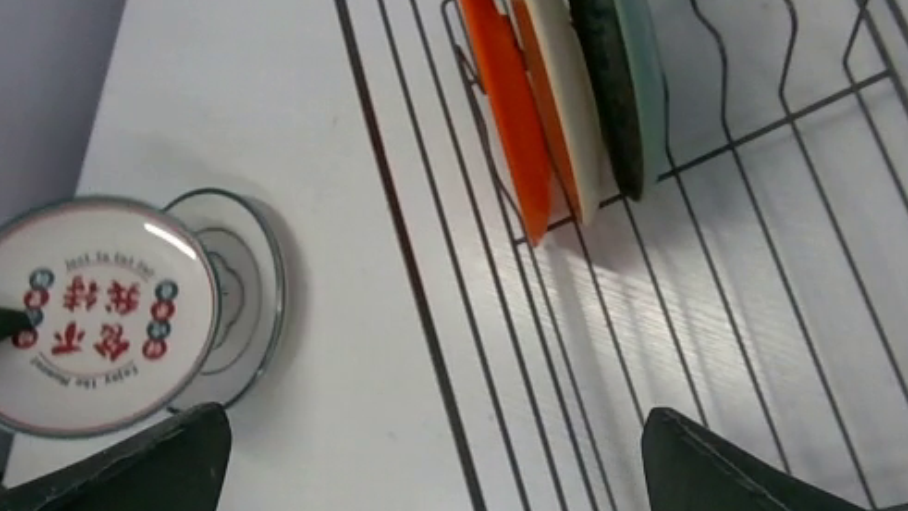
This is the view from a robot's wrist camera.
### Left or right of the gripper: the grey-green plate seen at (614, 30)? Reply in plain English.
Right, that's it.

### The grey-green plate seen at (614, 30) is how far from the camera? Round it. Reply in plain English.
Roughly 30 centimetres from the viewpoint.

